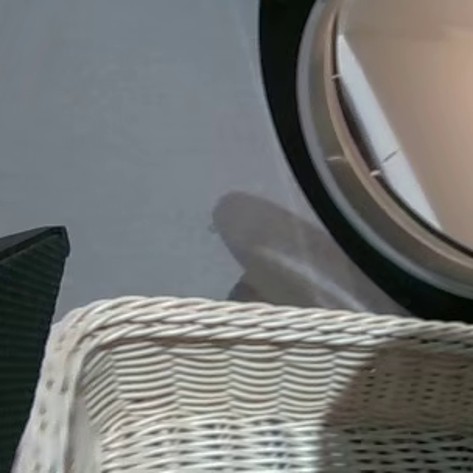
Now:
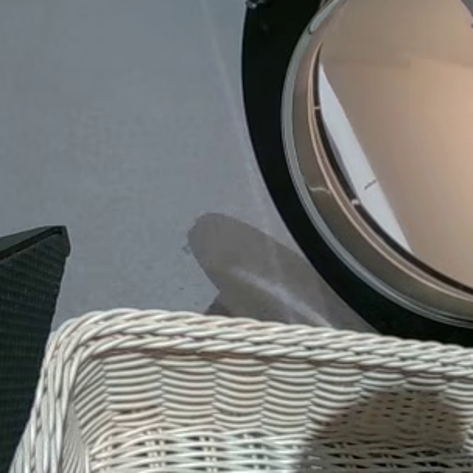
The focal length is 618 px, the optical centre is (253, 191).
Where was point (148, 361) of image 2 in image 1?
[159, 350]
